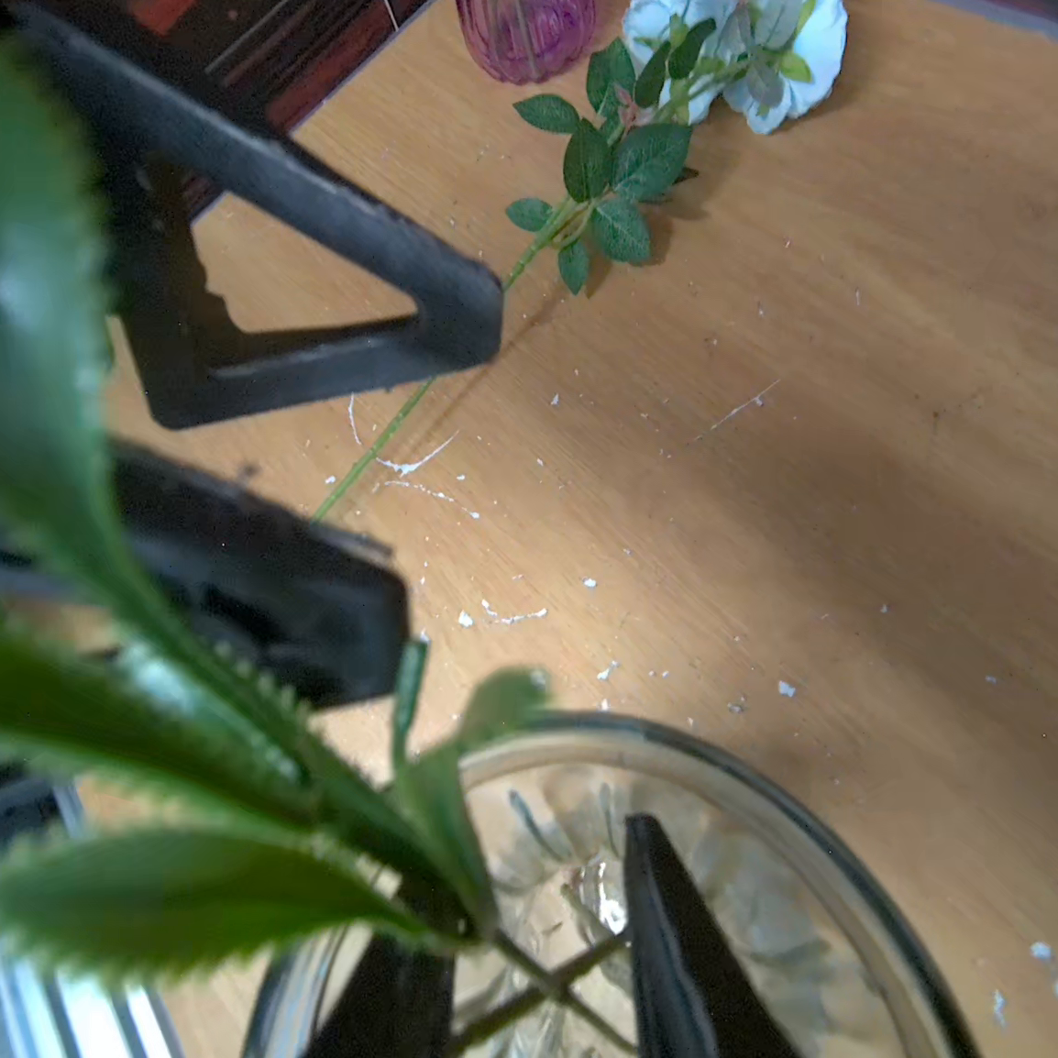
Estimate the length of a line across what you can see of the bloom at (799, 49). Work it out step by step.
True span ~ 5.2 cm
Edges: (755, 38), (841, 61)
Span in pixels = sqrt((841 - 755)**2 + (61 - 38)**2) = 89 px
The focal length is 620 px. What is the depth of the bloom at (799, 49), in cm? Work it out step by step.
Distance = focal length * true span / span in pixels = 620 * 5.2 / 89 = 36.2 cm
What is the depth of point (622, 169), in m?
0.362
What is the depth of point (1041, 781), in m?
0.246
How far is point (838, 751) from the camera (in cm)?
26.6
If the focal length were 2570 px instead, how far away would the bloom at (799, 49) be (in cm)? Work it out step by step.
Distance = focal length * true span / span in pixels = 2570 * 5.2 / 89 = 150.2 cm
